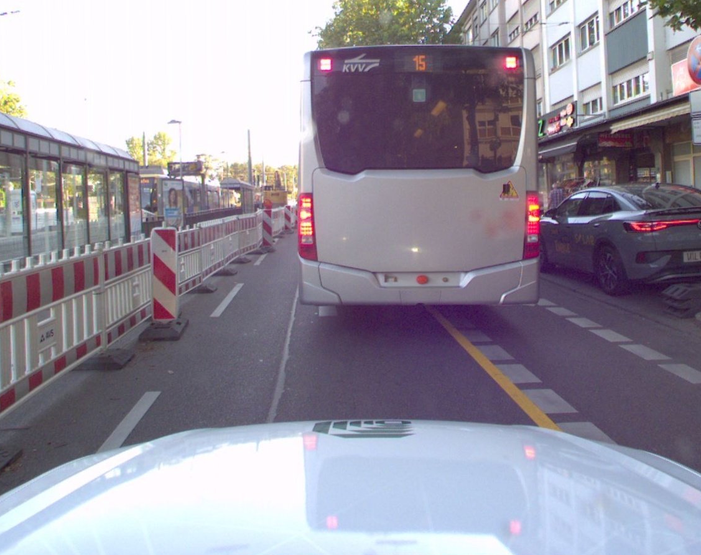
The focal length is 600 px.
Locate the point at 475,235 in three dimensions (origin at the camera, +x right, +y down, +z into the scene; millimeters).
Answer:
(1274, -436, 6129)

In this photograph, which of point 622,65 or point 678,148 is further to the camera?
point 622,65

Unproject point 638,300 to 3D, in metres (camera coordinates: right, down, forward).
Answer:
(3.97, 0.28, 8.41)

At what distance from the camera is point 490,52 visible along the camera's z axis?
5.95m

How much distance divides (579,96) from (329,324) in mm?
22985

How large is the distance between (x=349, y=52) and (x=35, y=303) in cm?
370

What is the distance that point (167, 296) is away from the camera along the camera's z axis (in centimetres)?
701

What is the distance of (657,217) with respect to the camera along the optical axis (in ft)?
26.4

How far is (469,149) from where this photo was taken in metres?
6.01

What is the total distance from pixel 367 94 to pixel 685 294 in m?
4.52

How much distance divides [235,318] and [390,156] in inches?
117

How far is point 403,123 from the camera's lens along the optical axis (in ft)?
19.7

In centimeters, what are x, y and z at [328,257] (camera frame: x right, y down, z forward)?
(-22, -22, 627)

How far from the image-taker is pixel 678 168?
18467 mm

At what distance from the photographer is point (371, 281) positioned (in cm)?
622

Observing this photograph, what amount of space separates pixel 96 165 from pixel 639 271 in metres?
11.0

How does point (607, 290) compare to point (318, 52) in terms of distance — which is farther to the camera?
point (607, 290)

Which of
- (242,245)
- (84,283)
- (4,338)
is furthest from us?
(242,245)

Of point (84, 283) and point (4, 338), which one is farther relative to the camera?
point (84, 283)

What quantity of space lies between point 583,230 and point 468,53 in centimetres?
465

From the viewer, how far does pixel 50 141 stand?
34.7 ft

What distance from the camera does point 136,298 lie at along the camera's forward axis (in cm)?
677

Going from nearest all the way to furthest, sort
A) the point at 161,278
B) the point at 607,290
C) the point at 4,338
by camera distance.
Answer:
the point at 4,338 → the point at 161,278 → the point at 607,290
